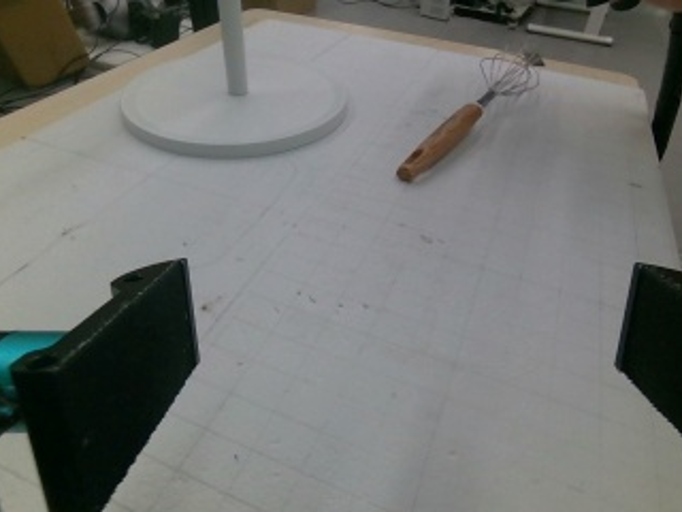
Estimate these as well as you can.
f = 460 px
The picture puts the spot at (316, 30) at a depth of 0.678 meters.
The distance from the camera to the spot at (542, 107) comes out to 0.501 meters.
From the lens, the spot at (602, 449) is about 0.201 meters away.
Relative to the camera, the spot at (101, 118) sits at a depth of 0.430 meters.
The estimated depth of the spot at (627, 429) from the camera is 0.208 meters.
The spot at (612, 97) lies at a distance from the spot at (101, 118) of about 0.556 meters.
The range from the camera to the spot at (58, 126) is 0.415 meters.
Looking through the camera, the spot at (612, 97) is about 0.535 meters away.
